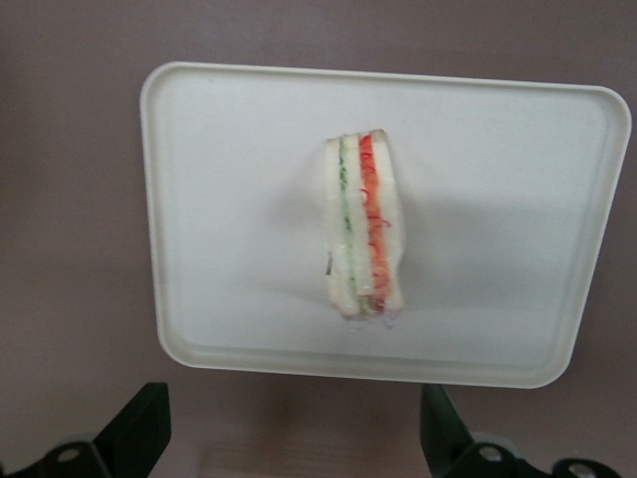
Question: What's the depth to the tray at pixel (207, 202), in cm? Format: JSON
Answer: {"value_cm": 37}

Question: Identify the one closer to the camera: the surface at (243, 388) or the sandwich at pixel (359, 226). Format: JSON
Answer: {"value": "sandwich at pixel (359, 226)"}

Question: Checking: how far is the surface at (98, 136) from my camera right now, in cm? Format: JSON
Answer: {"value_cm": 36}

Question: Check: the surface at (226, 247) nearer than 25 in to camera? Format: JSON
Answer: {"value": true}

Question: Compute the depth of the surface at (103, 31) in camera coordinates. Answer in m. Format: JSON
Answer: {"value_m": 0.33}

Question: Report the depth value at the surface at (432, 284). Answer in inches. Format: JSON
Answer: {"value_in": 15}

